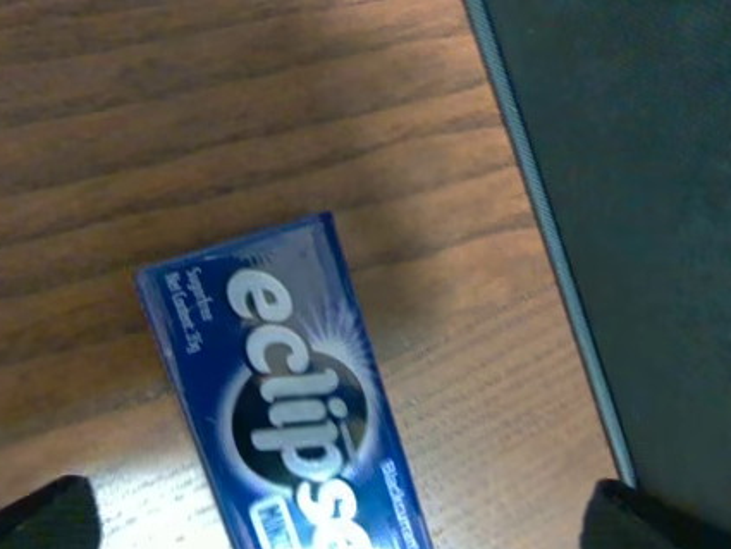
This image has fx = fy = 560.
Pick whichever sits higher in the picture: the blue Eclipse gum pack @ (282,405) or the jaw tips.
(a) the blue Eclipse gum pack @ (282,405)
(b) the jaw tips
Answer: a
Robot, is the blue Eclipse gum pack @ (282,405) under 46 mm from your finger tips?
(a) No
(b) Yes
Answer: b
